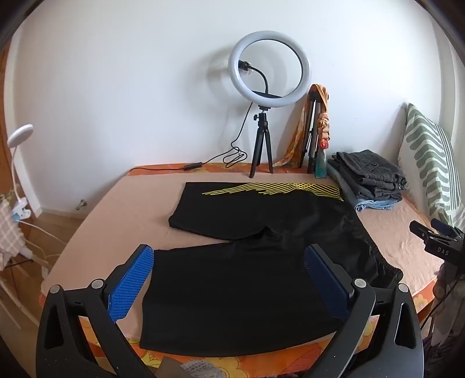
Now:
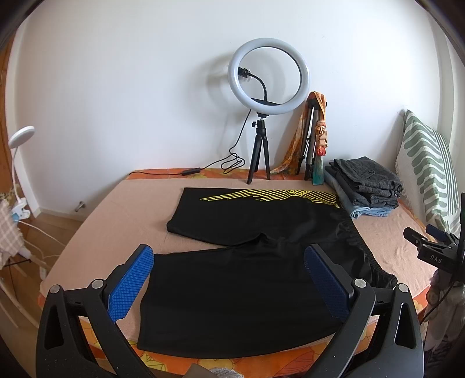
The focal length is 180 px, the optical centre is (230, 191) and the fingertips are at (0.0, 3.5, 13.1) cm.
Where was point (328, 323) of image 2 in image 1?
[332, 319]
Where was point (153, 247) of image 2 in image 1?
[153, 245]
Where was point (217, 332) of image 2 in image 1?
[219, 329]
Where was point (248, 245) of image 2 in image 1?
[251, 239]
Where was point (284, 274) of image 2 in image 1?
[289, 268]
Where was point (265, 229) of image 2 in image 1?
[268, 223]
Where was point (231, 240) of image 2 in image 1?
[233, 234]
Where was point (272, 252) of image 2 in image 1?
[276, 246]
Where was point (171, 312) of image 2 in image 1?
[173, 309]
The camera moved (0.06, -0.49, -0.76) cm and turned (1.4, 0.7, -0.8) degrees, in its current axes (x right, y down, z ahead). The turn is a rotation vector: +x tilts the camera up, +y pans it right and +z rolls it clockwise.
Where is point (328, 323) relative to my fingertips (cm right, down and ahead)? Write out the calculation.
In image 1: (332, 319)
Lens distortion: too large to triangulate
Depth by eye ≈ 18.1 cm
Right of the camera ≈ 14.5 cm
Down from the camera ≈ 19.6 cm
Offset = (right, down, depth) - fingertips = (14.5, 19.6, 18.1) - (0.0, 3.5, 13.1) = (14.5, 16.1, 5.0) cm
Between the fingers? no
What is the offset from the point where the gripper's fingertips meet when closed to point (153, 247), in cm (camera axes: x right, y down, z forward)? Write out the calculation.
In image 1: (153, 245)
Lens distortion: too large to triangulate
Depth by eye ≈ 32.0 cm
Right of the camera ≈ -15.3 cm
Down from the camera ≈ 11.0 cm
Offset = (right, down, depth) - fingertips = (-15.3, 11.0, 32.0) - (0.0, 3.5, 13.1) = (-15.3, 7.5, 18.9) cm
Between the fingers? no
